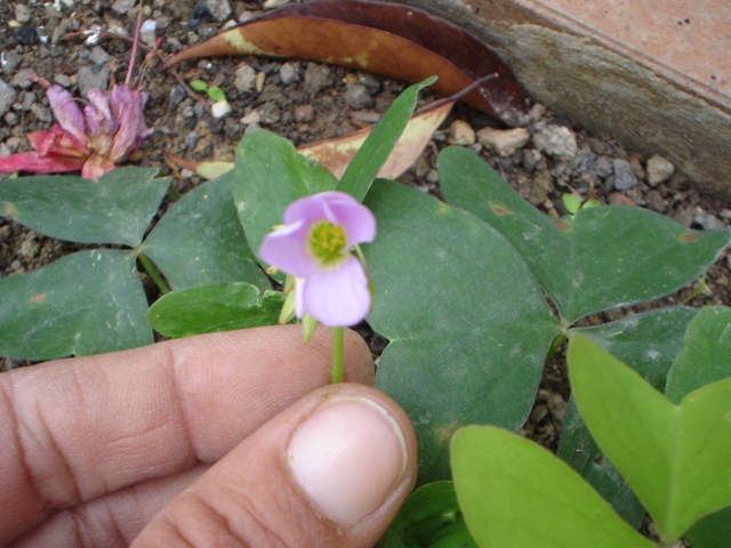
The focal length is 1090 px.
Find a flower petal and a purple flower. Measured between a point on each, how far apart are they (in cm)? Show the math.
Flower petal: pixel (335, 215), depth ~ 13.7 cm
Purple flower: pixel (324, 256), depth ~ 14.1 cm
Gap across the image ~ 0.5 cm
Depth gap = 14.1 - 13.7 = 0.4 cm
Total distance = sqrt(gap across the image**2 + depth gap**2) = sqrt(0.5**2 + 0.4**2) = 0.6 cm
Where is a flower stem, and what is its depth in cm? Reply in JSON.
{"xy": [337, 355], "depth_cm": 15.3}
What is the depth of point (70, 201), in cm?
20.0
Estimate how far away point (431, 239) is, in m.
0.172
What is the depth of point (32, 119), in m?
0.226
